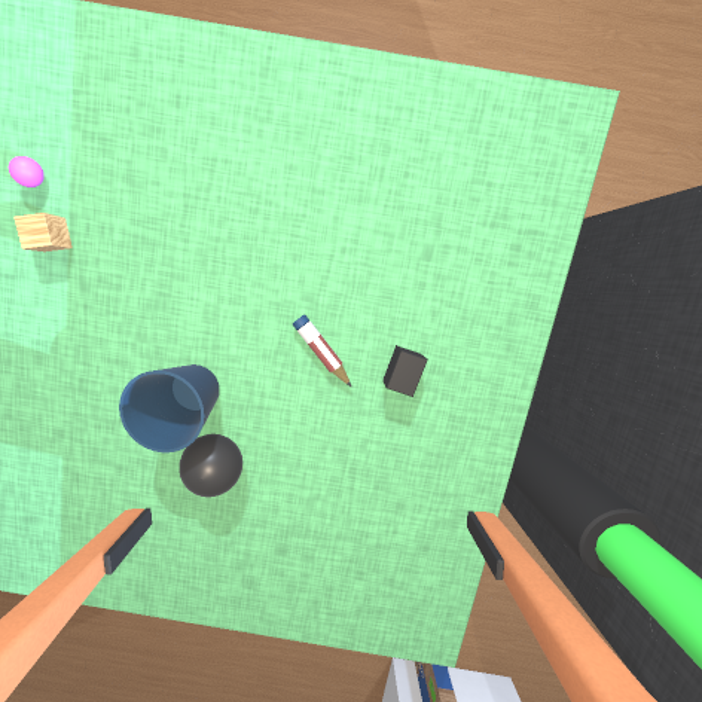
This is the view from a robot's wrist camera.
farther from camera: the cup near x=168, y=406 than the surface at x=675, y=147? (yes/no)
No

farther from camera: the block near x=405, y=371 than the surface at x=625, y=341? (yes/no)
No

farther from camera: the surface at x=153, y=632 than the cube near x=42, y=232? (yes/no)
Yes

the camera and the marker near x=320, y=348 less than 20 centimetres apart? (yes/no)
No

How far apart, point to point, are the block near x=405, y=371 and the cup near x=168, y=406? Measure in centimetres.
About 25.8 centimetres apart.

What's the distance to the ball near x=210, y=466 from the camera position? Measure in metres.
0.370 metres or so.

